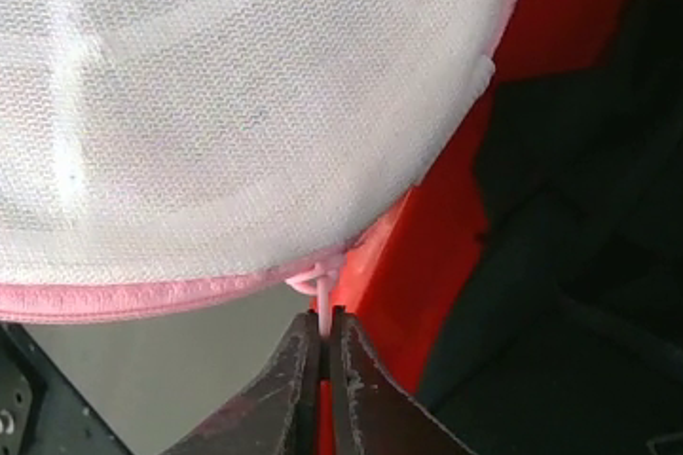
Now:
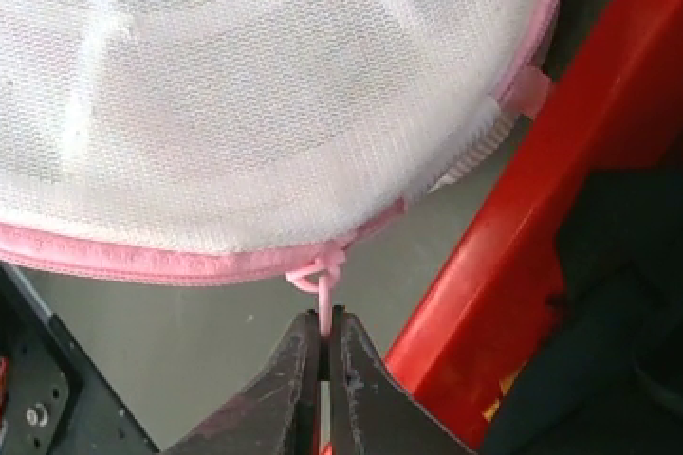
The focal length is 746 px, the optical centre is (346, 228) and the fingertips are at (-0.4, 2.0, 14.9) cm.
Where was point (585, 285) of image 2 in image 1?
[505, 210]
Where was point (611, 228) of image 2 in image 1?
[525, 145]
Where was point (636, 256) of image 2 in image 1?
[554, 174]
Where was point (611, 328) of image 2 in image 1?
[535, 253]
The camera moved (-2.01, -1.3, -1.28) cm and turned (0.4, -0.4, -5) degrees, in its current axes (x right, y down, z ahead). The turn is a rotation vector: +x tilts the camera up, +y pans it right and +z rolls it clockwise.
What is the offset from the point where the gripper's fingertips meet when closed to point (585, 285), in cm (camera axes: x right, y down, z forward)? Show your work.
Match in image 1: (505, 210)
Lens distortion: small
Corrected for the turn = (505, 210) rotated by (-0.4, 0.4, 5) degrees = (511, 229)
Parallax in x = 511 - 585 = -74 px
Pixels from centre = 511 - 346 = 165 px
Depth = (focal length * move right - pixels from centre * move ahead) / parallax = (746 * (-2.01) - 165 * (-1.28)) / (-74) = (-1499.46 - (-211.2)) / (-74) = -1288.26 / (-74) = 17.4 cm
Right of the camera = (x - centre x) * depth / focal length = (585 - 346) * 17.4 / 746 = 5.6 cm
Down from the camera = (y - centre y) * depth / focal length = (285 - 228) * 17.4 / 746 = 1.3 cm
Offset = (right, down, depth) - fingertips = (5.6, 1.3, 17.4) - (-0.4, 2.0, 14.9) = (6.0, -0.7, 2.5) cm
Is that point where the fingertips would close? no
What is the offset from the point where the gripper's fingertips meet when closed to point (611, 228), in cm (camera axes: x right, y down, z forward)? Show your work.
Match in image 1: (525, 145)
Lens distortion: small
Corrected for the turn = (525, 145) rotated by (-0.4, 0.4, 5) degrees = (537, 166)
Parallax in x = 537 - 611 = -74 px
Pixels from centre = 537 - 346 = 191 px
Depth = (focal length * move right - pixels from centre * move ahead) / parallax = (746 * (-2.01) - 191 * (-1.28)) / (-74) = (-1499.46 - (-244.48)) / (-74) = -1254.98 / (-74) = 17.0 cm
Right of the camera = (x - centre x) * depth / focal length = (611 - 346) * 17.0 / 746 = 6.0 cm
Down from the camera = (y - centre y) * depth / focal length = (228 - 228) * 17.0 / 746 = 0.0 cm
Offset = (right, down, depth) - fingertips = (6.0, 0.0, 17.0) - (-0.4, 2.0, 14.9) = (6.4, -2.0, 2.1) cm
Is that point where the fingertips would close? no
